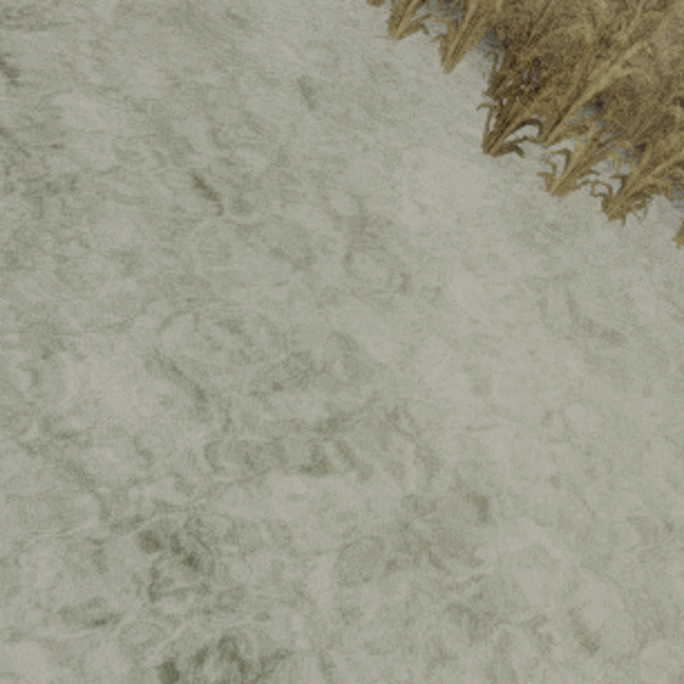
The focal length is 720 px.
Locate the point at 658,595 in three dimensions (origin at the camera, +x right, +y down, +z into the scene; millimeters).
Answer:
(2413, 1920, 5294)

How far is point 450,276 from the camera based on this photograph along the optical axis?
632 centimetres

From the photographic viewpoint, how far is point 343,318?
18.4 feet

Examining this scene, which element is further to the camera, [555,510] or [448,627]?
[555,510]

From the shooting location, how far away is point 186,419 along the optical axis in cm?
466

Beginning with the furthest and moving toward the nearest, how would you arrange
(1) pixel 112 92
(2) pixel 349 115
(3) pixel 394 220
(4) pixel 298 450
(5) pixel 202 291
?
1. (2) pixel 349 115
2. (3) pixel 394 220
3. (1) pixel 112 92
4. (5) pixel 202 291
5. (4) pixel 298 450

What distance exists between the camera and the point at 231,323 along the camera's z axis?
205 inches

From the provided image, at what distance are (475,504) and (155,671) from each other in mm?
2376

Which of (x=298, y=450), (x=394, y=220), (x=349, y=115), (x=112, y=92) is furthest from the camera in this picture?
(x=349, y=115)

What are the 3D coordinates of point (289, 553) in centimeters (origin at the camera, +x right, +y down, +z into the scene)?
(-30, 128, 445)

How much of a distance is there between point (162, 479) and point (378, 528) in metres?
1.42

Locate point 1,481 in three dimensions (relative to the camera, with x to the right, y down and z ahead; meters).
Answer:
(-1.80, 0.74, 4.05)

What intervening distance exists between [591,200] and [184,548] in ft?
19.0

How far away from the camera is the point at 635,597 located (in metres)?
5.21

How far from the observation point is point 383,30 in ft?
26.2

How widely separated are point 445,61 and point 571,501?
497 cm

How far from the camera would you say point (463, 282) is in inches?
250

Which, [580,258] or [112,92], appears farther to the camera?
[580,258]

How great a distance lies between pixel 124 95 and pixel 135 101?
0.10 m

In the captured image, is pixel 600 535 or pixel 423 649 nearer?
pixel 423 649

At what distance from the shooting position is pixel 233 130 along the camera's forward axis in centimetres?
626

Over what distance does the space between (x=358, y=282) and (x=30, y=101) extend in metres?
2.82

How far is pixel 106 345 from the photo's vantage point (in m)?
4.72
